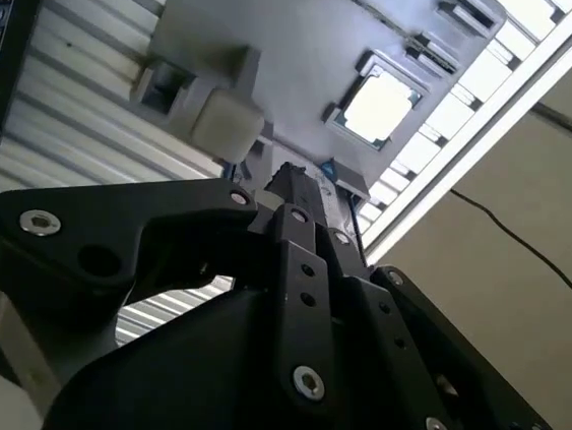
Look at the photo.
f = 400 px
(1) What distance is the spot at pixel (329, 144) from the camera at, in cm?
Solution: 34.9
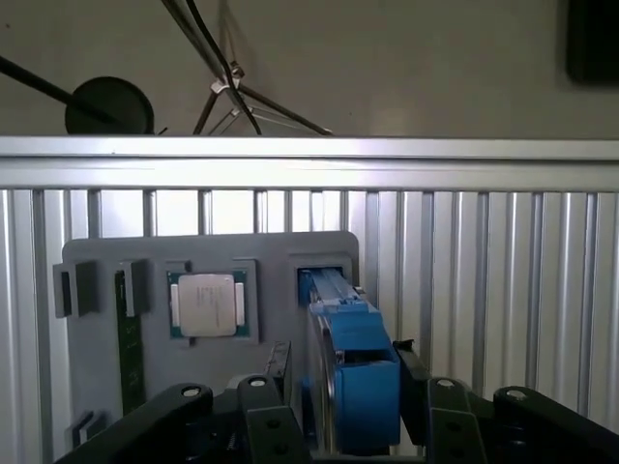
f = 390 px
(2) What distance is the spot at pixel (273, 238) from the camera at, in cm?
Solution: 26.5
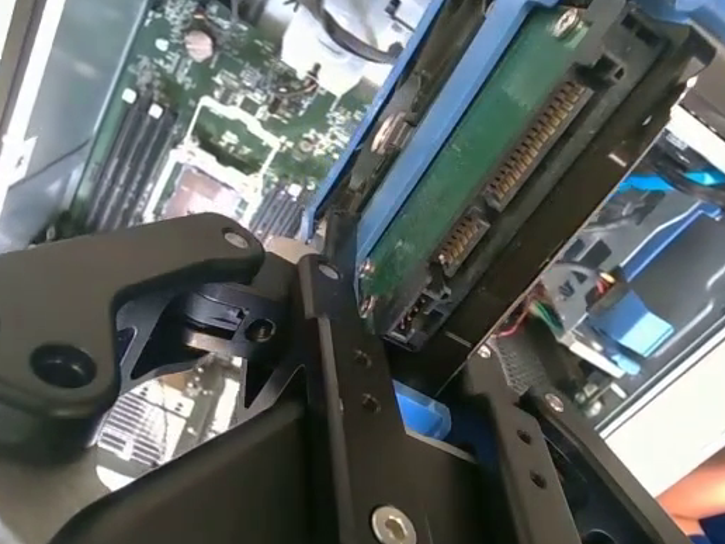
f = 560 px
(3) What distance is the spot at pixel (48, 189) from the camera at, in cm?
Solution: 38.9
